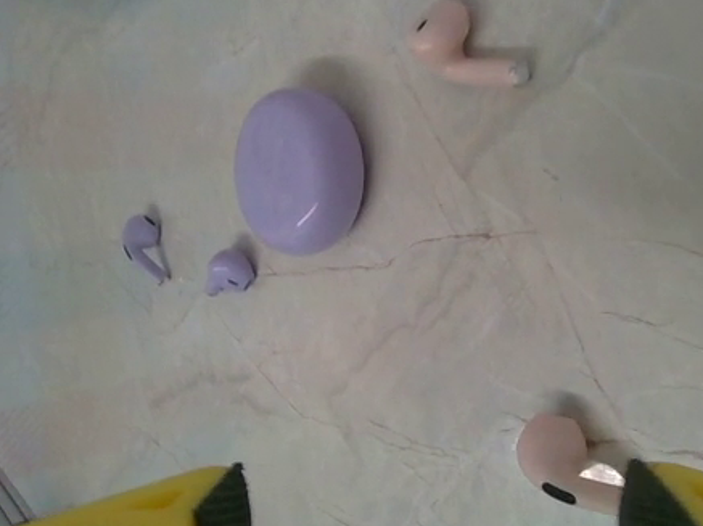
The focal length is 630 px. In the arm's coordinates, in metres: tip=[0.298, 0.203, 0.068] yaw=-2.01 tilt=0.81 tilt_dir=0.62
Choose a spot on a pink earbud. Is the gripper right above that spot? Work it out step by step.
Pink earbud: pixel (436, 41)
Spot straight below the gripper: (618, 400)
Error right in the picture: about -0.040 m
Error up in the picture: about 0.081 m
Picture right, in the arm's axes = (cos(yaw), sin(yaw)) = (cos(-2.01), sin(-2.01)) = (-0.425, -0.905)
Picture up, in the arm's axes = (-sin(yaw), cos(yaw)) = (0.905, -0.425)
Move = error right * picture right + error up * picture up = -0.040 * (-0.425, -0.905) + 0.081 * (0.905, -0.425) = (0.090, 0.002) m
Goal = tip + move = (0.298, 0.203) + (0.090, 0.002) = (0.388, 0.205) m
Distance to move = sqrt(0.090^2 + 0.002^2) = 0.090 m
Lined up (within 0.02 m)? 0.090 >= 0.02, so no
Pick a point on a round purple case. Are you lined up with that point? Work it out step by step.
Round purple case: pixel (296, 156)
Spot straight below the gripper: (618, 400)
Error right in the picture: about -0.086 m
Error up in the picture: about 0.056 m
Picture right, in the arm's axes = (cos(yaw), sin(yaw)) = (cos(-2.01), sin(-2.01)) = (-0.425, -0.905)
Picture up, in the arm's axes = (-sin(yaw), cos(yaw)) = (0.905, -0.425)
Move = error right * picture right + error up * picture up = -0.086 * (-0.425, -0.905) + 0.056 * (0.905, -0.425) = (0.087, 0.054) m
Goal = tip + move = (0.298, 0.203) + (0.087, 0.054) = (0.385, 0.257) m
Distance to move = sqrt(0.087^2 + 0.054^2) = 0.102 m
Lined up (within 0.02 m)? 0.102 >= 0.02, so no
